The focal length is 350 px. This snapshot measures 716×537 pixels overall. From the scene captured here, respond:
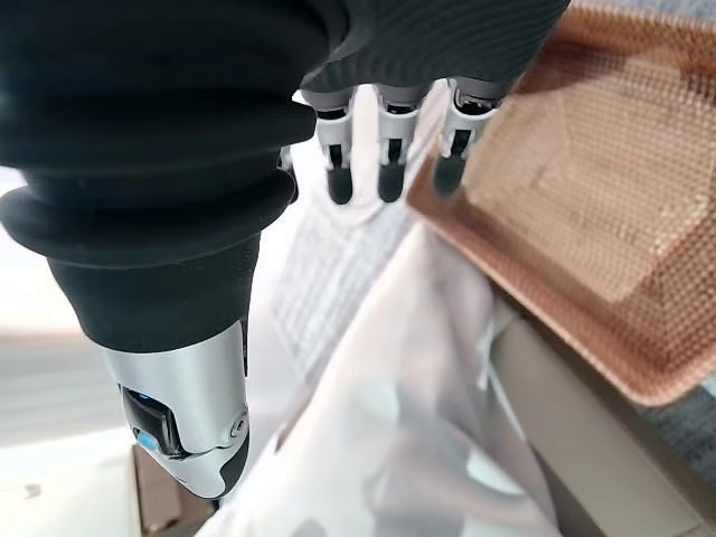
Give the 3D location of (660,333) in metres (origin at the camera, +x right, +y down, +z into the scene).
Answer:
(0.336, 0.053, 0.369)

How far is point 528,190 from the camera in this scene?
1.602 feet

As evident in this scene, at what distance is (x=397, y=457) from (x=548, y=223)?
0.355 m

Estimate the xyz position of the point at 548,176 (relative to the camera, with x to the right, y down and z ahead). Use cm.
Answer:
(27.6, -14.4, 47.1)

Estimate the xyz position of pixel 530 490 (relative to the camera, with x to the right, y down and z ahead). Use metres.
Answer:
(0.179, 0.197, 0.334)

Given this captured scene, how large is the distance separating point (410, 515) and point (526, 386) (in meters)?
0.182

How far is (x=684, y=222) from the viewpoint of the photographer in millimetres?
364

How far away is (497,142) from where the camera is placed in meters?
0.512

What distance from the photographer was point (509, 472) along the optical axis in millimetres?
338

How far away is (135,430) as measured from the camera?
6.7 cm

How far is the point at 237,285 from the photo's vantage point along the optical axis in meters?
0.065

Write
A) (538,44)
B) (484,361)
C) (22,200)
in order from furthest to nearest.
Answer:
1. (484,361)
2. (538,44)
3. (22,200)

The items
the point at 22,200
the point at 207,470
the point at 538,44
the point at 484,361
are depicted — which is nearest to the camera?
the point at 22,200

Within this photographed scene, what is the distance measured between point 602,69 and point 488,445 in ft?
1.502

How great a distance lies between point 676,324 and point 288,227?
1.130m

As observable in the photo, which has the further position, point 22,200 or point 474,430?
point 474,430

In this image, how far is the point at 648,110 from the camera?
1.286 ft

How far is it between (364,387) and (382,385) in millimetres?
22

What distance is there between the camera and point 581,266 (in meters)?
0.434

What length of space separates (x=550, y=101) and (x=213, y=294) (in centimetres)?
56.1

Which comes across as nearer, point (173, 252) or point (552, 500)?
point (173, 252)

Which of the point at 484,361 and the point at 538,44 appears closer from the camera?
the point at 538,44

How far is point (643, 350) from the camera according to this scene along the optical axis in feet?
1.212
